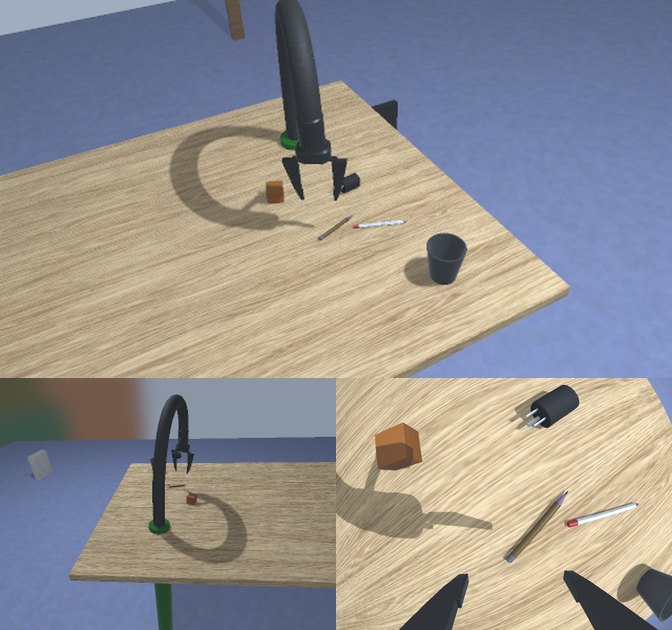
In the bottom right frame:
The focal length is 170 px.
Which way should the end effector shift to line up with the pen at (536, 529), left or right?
That's right.
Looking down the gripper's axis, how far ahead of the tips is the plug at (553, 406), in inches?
2.5 inches along the approach axis.
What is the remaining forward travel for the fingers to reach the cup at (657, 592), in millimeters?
About 41 millimeters, forward only.
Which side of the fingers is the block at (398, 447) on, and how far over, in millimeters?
Around 116 millimeters left.
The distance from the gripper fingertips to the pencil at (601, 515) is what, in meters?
Around 0.149 meters to the pencil at (601, 515).
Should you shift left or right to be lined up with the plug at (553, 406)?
The answer is right.
